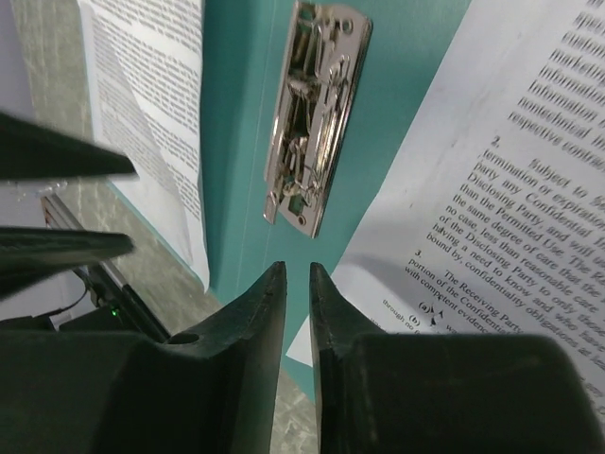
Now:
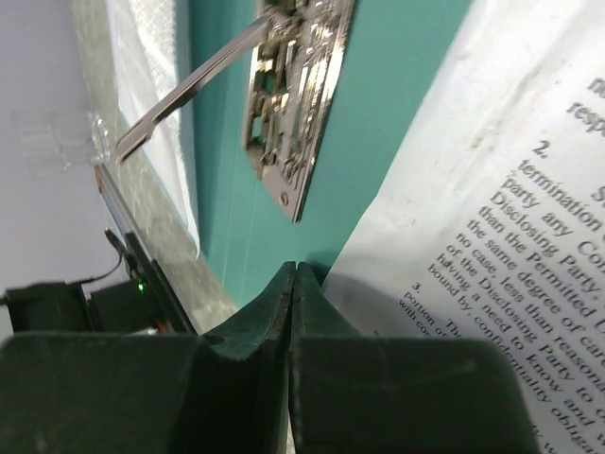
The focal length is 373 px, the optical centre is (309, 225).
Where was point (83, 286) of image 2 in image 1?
[52, 317]
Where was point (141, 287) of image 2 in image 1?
[114, 313]
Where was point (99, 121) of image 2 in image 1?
hidden
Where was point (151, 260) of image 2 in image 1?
[122, 286]
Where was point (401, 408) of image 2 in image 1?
on the gripper
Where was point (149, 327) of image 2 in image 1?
hidden
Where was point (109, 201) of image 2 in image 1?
hidden
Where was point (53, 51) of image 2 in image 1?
out of view
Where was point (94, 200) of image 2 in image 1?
hidden
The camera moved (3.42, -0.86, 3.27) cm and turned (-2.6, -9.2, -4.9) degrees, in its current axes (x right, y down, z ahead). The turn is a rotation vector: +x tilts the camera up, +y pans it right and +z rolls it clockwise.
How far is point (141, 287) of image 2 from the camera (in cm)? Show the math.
Match in image 1: (114, 313)
Lens distortion: small
With the camera's turn undone = (114, 313) rotated by (2.6, 9.2, 4.9) degrees = (181, 277)
Parallax in x = 181 - 141 = 40 px
Pixels from centre = 181 - 309 = -128 px
Depth = (focal length · move right - pixels from centre · move ahead) / parallax = (373 · 3.42 - (-128) · 3.27) / 40 = (1275.66 - (-418.56)) / 40 = 1694.22 / 40 = 42.4 cm
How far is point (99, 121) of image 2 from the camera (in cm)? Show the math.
Match in image 1: hidden, so can't triangulate
Depth by eye ≈ 47.5 cm
